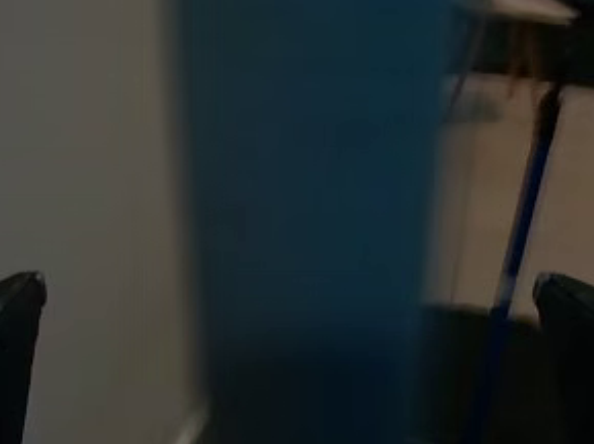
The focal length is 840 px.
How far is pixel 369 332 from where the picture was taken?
3.80 inches

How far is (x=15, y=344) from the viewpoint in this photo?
0.098m

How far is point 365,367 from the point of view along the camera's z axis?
0.324 ft

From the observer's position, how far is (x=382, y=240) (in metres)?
0.091

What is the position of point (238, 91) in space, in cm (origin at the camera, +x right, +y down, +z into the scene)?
(-0.6, -1.3, 8.5)

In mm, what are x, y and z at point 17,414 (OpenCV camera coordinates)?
(-34, 23, 98)

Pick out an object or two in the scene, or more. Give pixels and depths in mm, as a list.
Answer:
- handle (312, 140): 86 mm

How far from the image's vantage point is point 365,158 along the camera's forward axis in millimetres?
87

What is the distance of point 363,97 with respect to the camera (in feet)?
0.276

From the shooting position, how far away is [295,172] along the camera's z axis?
88 mm

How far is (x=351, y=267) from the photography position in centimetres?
9.3
